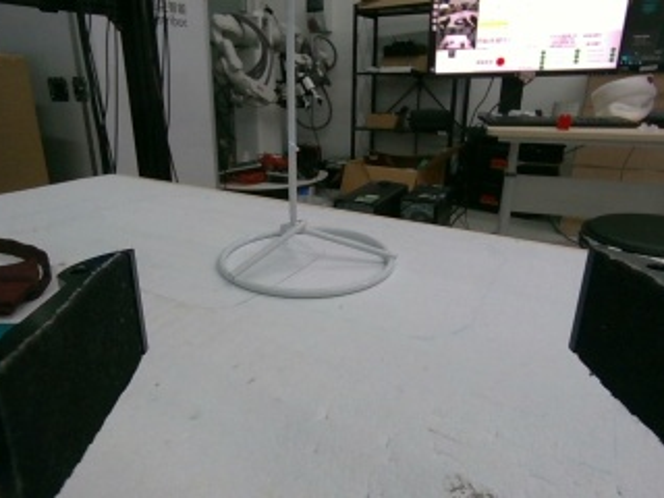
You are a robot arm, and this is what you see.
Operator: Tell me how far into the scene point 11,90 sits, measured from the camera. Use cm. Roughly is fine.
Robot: 172cm
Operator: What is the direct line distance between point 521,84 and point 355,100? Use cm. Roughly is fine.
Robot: 182cm
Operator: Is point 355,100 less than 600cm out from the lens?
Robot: yes
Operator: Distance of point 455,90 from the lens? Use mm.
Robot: 3097mm
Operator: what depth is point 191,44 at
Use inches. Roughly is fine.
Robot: 95in
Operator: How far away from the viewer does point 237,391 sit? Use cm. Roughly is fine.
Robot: 21cm
